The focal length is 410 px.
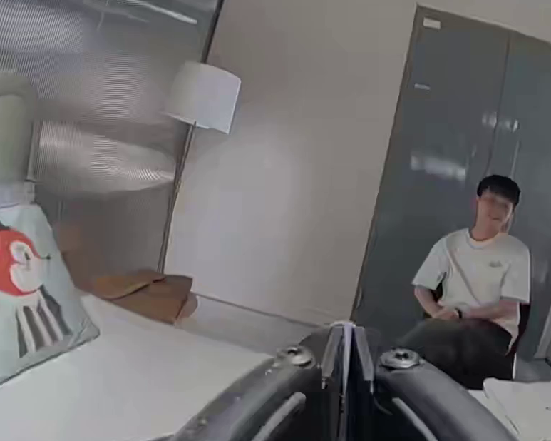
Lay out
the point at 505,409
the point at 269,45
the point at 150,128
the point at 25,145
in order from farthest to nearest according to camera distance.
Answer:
the point at 269,45 → the point at 150,128 → the point at 25,145 → the point at 505,409

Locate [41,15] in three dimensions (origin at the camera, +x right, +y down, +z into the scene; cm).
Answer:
(-89.5, -69.3, 121.8)

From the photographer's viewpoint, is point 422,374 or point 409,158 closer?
point 422,374

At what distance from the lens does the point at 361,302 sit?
8.941 feet

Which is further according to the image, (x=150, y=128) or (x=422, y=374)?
(x=150, y=128)

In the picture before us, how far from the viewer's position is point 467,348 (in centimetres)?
133.0

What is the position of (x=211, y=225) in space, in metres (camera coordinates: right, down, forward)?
(-0.450, 0.043, 2.838)

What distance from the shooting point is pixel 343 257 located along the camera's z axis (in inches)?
105.81

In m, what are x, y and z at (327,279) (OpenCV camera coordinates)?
(0.343, 0.402, 2.725)

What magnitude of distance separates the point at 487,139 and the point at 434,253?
1.168 m

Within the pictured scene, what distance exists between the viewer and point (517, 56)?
231.2 centimetres

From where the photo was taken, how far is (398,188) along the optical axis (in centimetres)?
259.0

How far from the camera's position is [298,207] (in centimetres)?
270.7

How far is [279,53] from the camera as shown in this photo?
2631 millimetres

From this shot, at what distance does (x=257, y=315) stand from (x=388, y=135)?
1.527 meters

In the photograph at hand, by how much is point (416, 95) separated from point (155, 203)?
1.855m

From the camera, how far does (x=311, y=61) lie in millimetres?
2594

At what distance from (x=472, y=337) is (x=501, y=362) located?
0.207 m

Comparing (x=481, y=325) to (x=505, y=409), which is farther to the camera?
(x=481, y=325)

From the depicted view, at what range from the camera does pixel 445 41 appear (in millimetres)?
2408

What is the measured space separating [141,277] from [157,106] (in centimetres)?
102.6

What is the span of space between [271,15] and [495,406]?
8.739 feet

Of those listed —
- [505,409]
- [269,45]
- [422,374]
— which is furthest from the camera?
[269,45]
